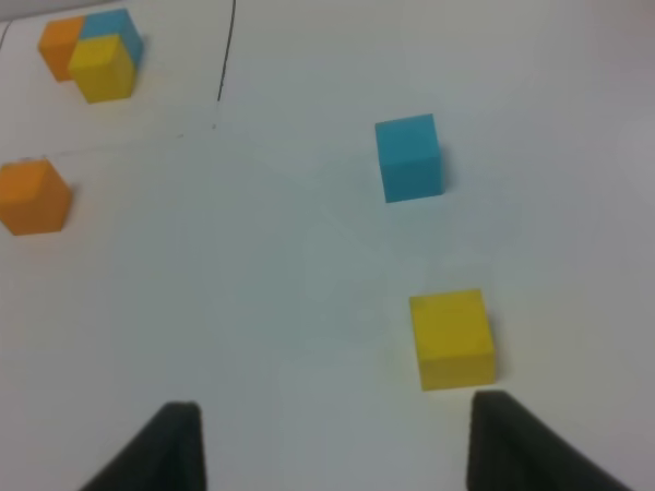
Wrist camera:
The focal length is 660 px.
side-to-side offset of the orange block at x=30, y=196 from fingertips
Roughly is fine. left: 20 centimetres
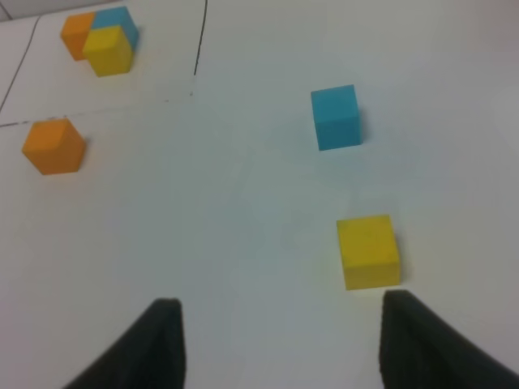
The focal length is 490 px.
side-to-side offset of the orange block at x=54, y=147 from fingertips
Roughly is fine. left: 20 centimetres
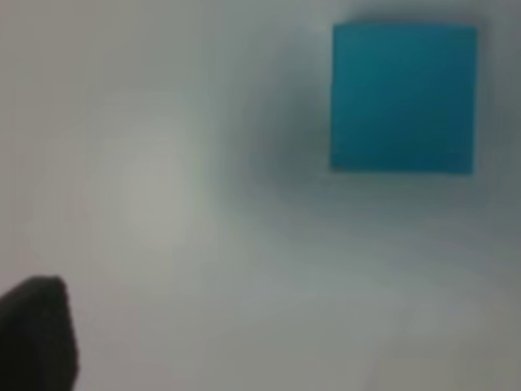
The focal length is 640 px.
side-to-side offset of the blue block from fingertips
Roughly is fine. right: 2 centimetres
